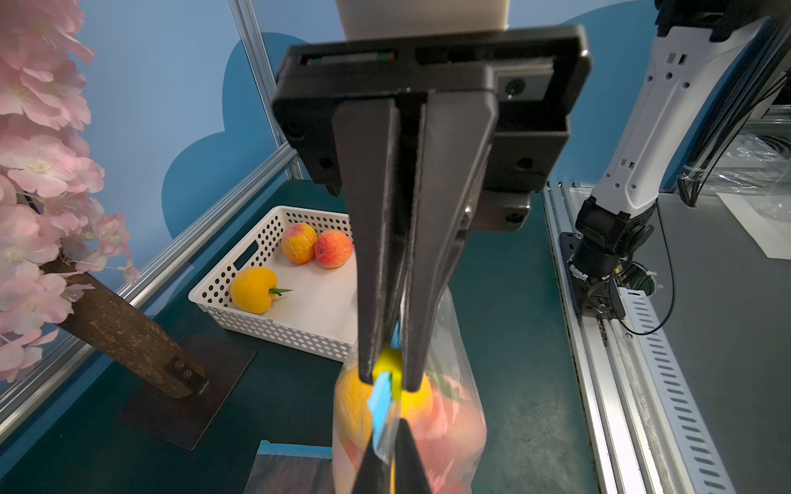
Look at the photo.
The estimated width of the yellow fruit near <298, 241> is 6 cm.
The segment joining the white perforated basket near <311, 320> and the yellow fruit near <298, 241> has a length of 15 cm.
